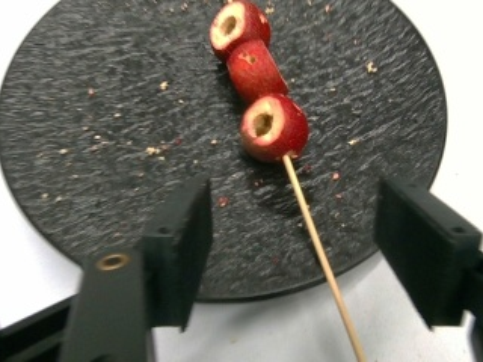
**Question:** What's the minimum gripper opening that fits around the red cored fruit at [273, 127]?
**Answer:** About 1.1 inches.

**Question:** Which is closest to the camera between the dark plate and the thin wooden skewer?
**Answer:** The thin wooden skewer.

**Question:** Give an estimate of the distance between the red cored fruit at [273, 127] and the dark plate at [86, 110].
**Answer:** About 3.6 inches.

